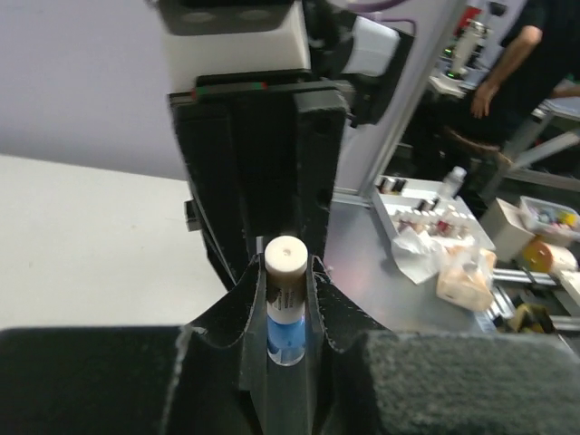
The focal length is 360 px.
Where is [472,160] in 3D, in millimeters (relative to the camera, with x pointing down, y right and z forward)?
(-338, 982, 1918)

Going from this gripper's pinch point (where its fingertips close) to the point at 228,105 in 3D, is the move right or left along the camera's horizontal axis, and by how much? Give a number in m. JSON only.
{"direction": "left", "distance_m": 0.024}

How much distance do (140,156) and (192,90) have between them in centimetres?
76.0

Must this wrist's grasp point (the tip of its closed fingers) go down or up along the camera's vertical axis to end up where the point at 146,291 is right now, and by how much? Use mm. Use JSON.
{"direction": "down", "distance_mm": 98}

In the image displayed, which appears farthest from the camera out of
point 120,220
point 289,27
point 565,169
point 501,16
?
point 565,169

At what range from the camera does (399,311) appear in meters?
0.709

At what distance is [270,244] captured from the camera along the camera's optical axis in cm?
13.4

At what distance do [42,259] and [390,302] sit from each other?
639mm

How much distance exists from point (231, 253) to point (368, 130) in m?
0.736

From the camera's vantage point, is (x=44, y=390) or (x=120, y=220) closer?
(x=44, y=390)

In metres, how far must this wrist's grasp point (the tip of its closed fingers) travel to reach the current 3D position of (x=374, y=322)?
0.070

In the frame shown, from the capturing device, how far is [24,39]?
653mm

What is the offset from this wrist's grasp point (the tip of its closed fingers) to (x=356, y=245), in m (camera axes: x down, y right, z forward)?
(0.033, 0.151, 0.669)

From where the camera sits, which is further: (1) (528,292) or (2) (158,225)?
(1) (528,292)

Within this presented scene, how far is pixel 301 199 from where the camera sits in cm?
16.4

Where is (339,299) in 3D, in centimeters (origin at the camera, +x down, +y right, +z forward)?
(2.1, 1.3, 9.8)

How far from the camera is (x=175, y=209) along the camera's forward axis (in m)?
0.753

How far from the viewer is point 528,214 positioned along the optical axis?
2.158 metres

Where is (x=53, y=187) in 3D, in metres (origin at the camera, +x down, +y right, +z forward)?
(-0.073, -0.484, 0.714)

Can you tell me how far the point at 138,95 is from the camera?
740mm

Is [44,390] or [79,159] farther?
[79,159]

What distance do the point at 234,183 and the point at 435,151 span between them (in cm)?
212.2

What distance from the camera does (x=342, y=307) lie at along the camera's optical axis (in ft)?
0.300

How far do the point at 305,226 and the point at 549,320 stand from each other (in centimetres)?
72.3

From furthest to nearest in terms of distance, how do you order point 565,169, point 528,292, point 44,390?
point 565,169 → point 528,292 → point 44,390

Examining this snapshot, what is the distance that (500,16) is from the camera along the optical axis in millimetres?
1776

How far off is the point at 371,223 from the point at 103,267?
598mm
